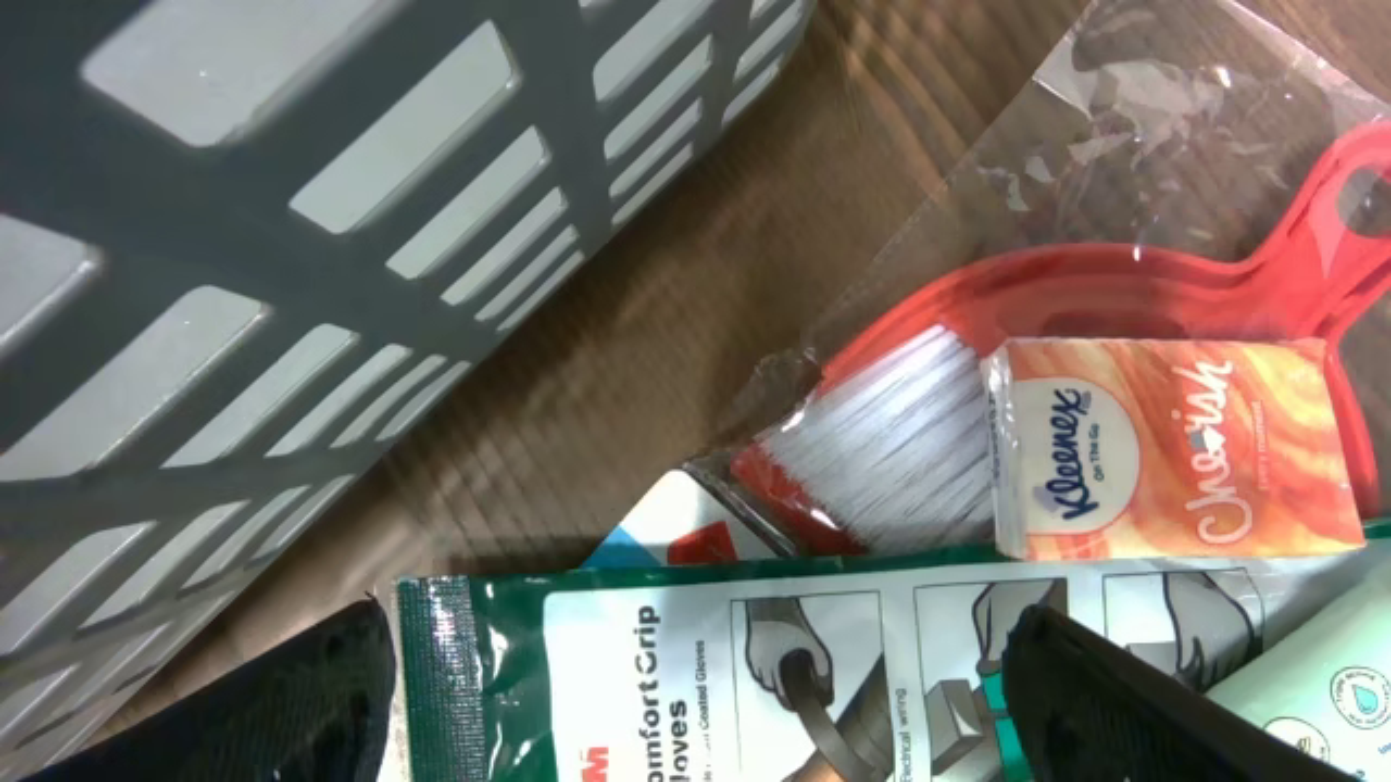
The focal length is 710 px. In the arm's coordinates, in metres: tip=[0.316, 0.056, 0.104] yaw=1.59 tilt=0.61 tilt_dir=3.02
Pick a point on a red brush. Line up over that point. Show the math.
Red brush: pixel (872, 470)
Where the gripper would land: (663, 570)
Gap right in the image ≈ 0.061 m
Gap up in the image ≈ 0.027 m
Image right, in the arm's axes = (cos(yaw), sin(yaw)) = (cos(1.59), sin(1.59)) = (-0.019, 1.000)
Image up, in the arm's axes = (-sin(yaw), cos(yaw)) = (-1.000, -0.019)
Move = gap right × image right + gap up × image up = 0.061 × (-0.019, 1.000) + 0.027 × (-1.000, -0.019) = (-0.028, 0.060) m
New position = tip + move = (0.316, 0.056) + (-0.028, 0.060) = (0.288, 0.116) m
Distance to move = √((-0.028)² + 0.060²) = 0.066 m
Lined up before the move (within 0.02 m)? 0.066 ≥ 0.02, so no
